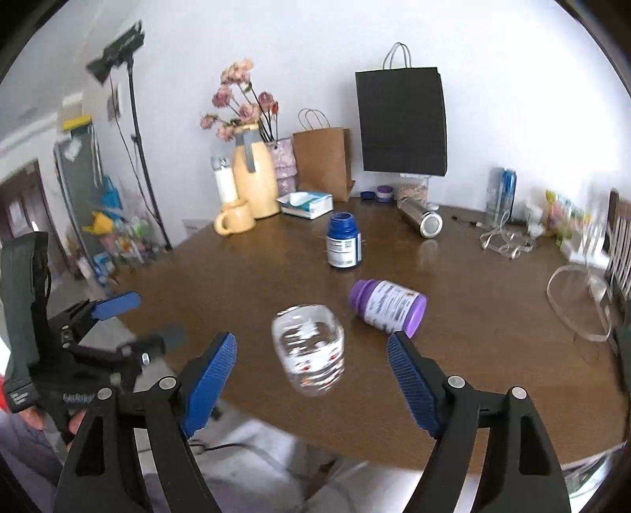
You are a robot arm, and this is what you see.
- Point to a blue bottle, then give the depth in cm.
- (x=344, y=245), 43.5 centimeters
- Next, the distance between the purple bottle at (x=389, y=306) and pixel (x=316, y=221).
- About 45.1 centimeters, straight-line.
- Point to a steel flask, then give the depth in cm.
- (x=420, y=217), 53.0 centimeters
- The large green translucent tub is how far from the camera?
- I can't tell, because I don't see any large green translucent tub.
